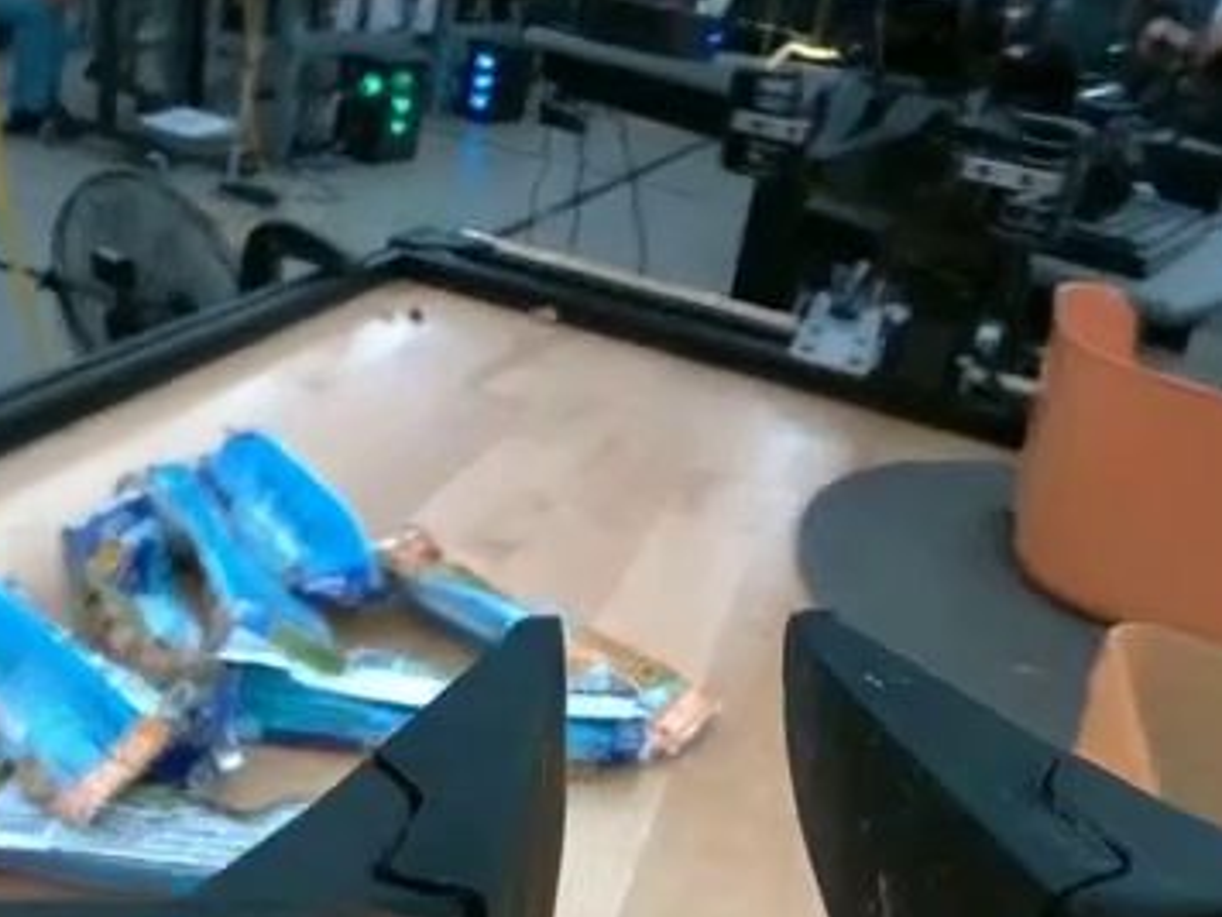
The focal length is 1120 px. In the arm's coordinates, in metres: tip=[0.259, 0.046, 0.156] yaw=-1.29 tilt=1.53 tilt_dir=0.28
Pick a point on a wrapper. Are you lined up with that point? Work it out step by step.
Wrapper: pixel (454, 595)
Where the gripper would land, going straight down: below the image
Error right in the image ≈ -0.023 m
Error up in the image ≈ 0.244 m
Image right, in the arm's axes = (cos(yaw), sin(yaw)) = (cos(-1.29), sin(-1.29)) = (0.277, -0.961)
Image up, in the arm's axes = (-sin(yaw), cos(yaw)) = (0.961, 0.277)
Move = error right × image right + error up × image up = -0.023 × (0.277, -0.961) + 0.244 × (0.961, 0.277) = (0.228, 0.090) m
Target = tip + move = (0.259, 0.046) + (0.228, 0.090) = (0.487, 0.136) m
Length of the move = √(0.228² + 0.090²) = 0.245 m
Lined up (within 0.02 m)? 0.245 ≥ 0.02, so no
